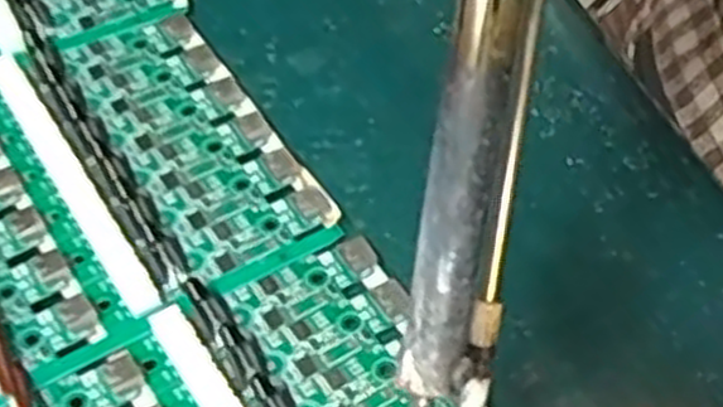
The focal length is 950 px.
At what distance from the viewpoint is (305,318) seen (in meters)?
0.238

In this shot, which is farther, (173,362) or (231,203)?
(231,203)

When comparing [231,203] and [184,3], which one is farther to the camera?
[184,3]

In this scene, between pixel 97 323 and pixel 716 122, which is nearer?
pixel 97 323

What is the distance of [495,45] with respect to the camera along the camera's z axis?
18.0cm

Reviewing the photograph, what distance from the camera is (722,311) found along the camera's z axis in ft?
0.756

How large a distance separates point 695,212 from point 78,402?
163 mm

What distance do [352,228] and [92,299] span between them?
67mm

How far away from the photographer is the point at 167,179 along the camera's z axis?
0.871 feet

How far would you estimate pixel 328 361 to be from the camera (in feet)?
0.755

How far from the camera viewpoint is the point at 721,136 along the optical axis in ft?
1.003

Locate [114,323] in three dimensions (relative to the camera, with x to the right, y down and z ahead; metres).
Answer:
(-0.059, 0.030, 0.239)

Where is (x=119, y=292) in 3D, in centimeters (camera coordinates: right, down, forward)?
(-5.9, 2.3, 24.3)

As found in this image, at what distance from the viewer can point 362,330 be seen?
23.5 cm

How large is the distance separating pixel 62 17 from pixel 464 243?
0.175 m

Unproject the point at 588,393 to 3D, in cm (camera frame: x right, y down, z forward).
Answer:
(5.5, 4.6, 22.2)

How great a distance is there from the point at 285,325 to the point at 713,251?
0.113 metres

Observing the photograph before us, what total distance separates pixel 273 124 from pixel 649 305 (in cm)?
11.9

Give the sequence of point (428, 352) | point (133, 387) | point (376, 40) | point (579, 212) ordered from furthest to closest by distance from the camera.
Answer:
point (376, 40) > point (579, 212) > point (133, 387) > point (428, 352)

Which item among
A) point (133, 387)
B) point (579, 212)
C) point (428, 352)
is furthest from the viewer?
point (579, 212)

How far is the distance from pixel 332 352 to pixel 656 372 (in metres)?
0.080

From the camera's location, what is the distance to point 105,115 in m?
0.281

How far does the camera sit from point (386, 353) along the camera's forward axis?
230 millimetres
